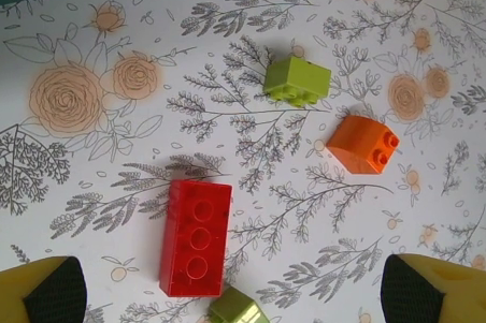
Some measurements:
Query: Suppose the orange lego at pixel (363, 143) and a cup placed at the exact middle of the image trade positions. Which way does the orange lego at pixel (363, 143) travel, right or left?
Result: left
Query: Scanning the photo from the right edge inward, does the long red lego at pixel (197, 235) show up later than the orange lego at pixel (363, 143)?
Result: yes
